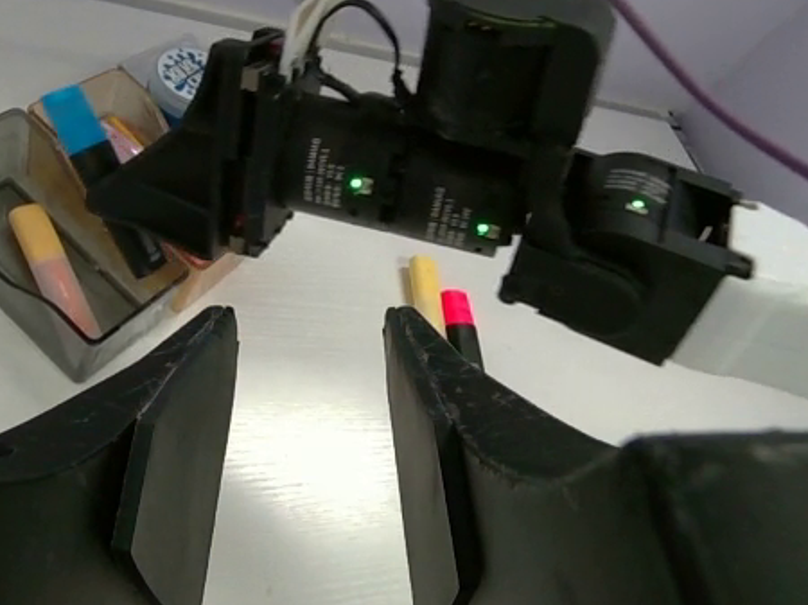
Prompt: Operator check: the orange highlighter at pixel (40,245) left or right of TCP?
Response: Left

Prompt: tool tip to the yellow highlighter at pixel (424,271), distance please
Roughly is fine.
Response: 44cm

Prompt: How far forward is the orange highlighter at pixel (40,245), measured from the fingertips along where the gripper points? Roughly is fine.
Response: 20cm

